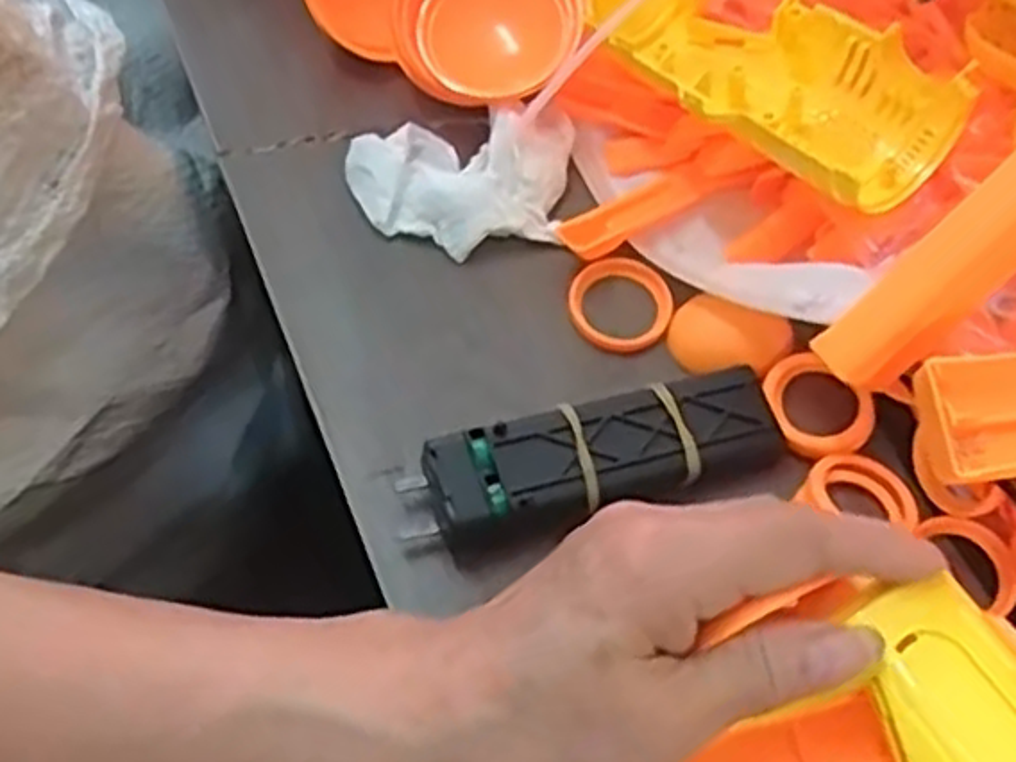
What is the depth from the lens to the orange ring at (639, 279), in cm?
35.8
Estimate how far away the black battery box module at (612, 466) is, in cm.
32.2
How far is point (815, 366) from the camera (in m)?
0.33
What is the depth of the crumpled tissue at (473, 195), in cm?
36.9
